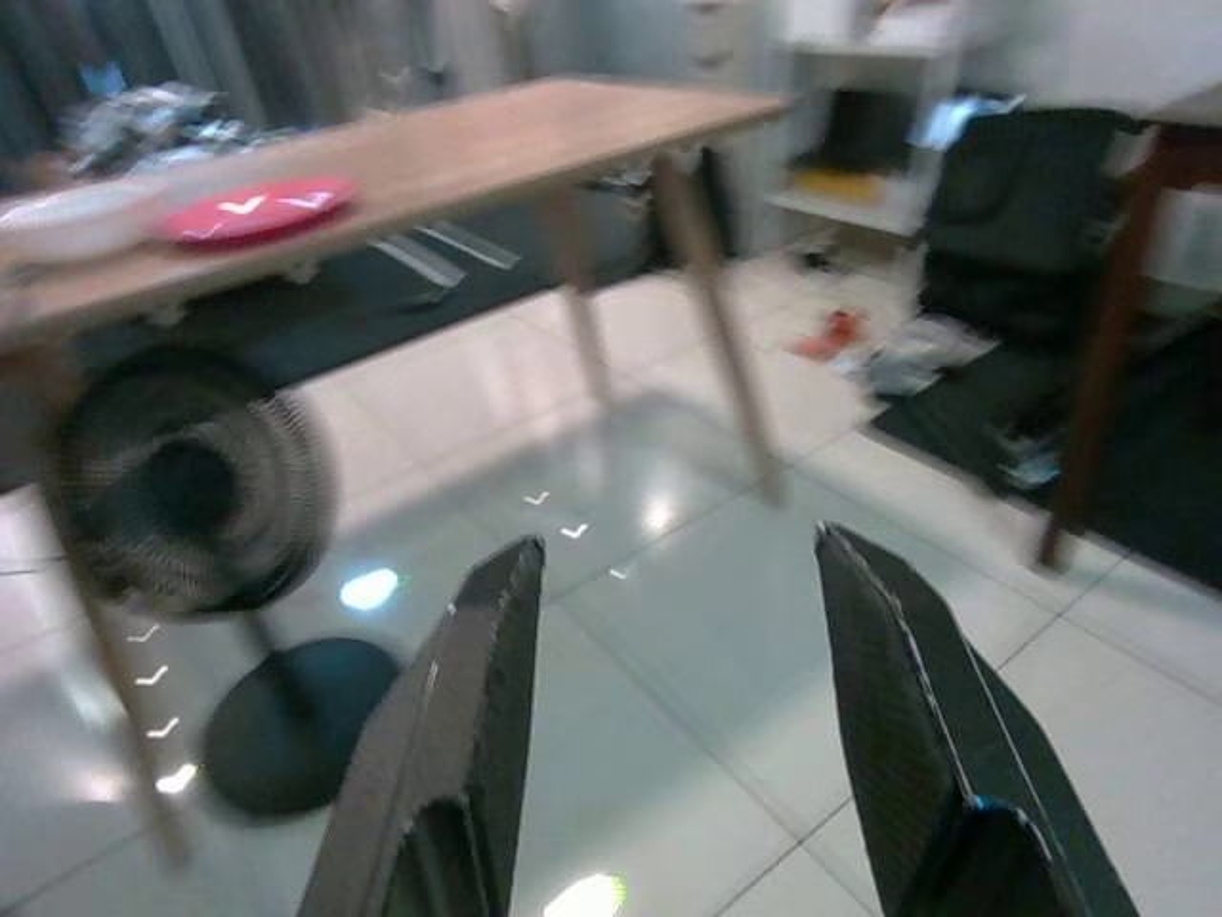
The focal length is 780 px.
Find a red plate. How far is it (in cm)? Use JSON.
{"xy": [256, 207], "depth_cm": 80.9}
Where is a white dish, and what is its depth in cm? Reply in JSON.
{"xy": [77, 214], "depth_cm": 84.3}
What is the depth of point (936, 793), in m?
0.069
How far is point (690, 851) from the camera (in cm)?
88.3
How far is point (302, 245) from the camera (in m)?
0.751
